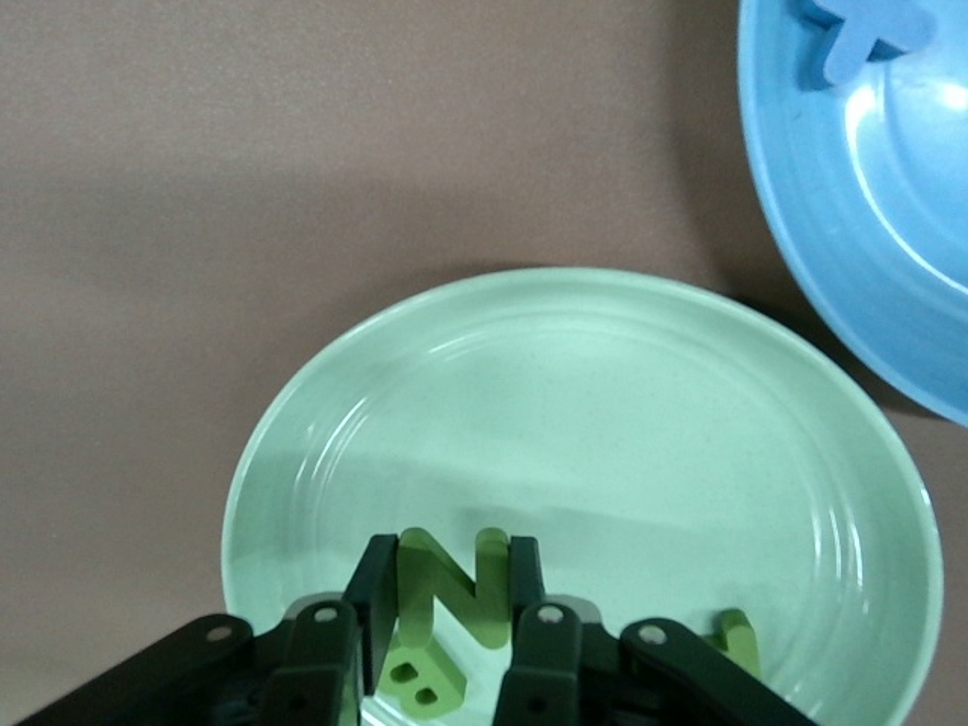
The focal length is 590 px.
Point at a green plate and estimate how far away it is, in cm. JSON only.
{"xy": [698, 469], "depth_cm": 17.0}
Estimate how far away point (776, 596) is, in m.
0.179
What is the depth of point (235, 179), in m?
0.165
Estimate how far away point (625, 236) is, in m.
0.158
